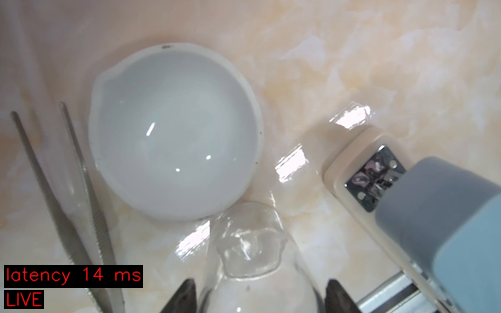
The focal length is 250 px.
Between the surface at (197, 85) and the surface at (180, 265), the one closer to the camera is the surface at (197, 85).
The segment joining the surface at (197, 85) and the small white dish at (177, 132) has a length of 2.1cm.
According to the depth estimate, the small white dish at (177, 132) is 10.8cm from the camera.
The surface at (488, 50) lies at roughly 12.4cm from the camera.
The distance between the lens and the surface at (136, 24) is 10.7cm.
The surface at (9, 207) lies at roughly 12.1cm from the camera.
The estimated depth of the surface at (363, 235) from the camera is 14.3cm.
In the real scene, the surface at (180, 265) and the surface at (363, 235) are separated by 10.4cm, point to point.
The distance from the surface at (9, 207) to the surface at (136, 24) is 9.9cm.
